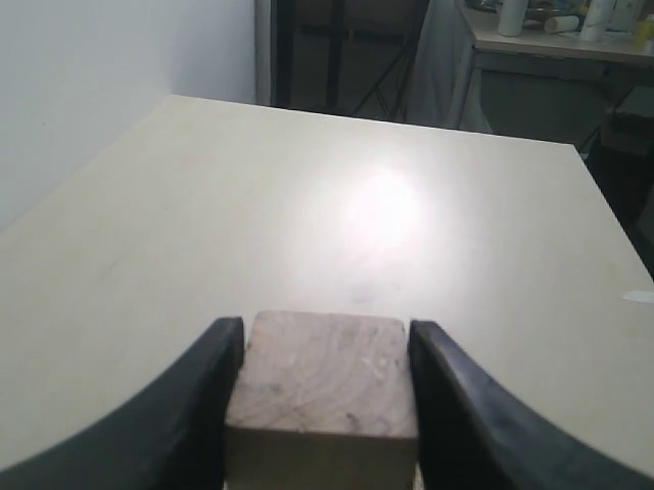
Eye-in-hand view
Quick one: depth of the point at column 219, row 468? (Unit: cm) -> 6.2 cm
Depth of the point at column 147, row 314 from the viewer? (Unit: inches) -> 17.5 in
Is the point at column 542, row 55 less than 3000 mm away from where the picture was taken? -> Yes
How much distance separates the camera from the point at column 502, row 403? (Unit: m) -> 0.079 m
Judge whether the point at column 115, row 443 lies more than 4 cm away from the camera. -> Yes
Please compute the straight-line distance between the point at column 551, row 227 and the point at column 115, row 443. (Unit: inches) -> 24.9 in
